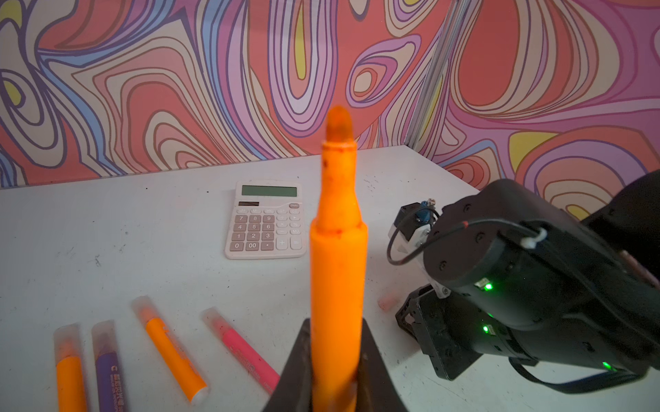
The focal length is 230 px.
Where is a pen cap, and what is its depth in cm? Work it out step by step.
Location: (104, 339)
Edge pixels: (101, 322), (106, 353)
Size in pixels = √((106 − 101)² + (353 − 322)²) = 31 px
True size ≈ 3.2 cm
Distance = focal length × true size ÷ size in pixels = 230 × 3.2 ÷ 31 = 23.7 cm
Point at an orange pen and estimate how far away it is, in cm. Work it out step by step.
Location: (338, 230)
Edge pixels: (310, 259), (366, 259)
Size in pixels = 366 − 310 = 56 px
True size ≈ 1.4 cm
Distance = focal length × true size ÷ size in pixels = 230 × 1.4 ÷ 56 = 5.8 cm
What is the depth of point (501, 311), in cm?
13.2
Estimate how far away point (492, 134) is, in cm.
65.3
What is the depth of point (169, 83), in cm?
44.3
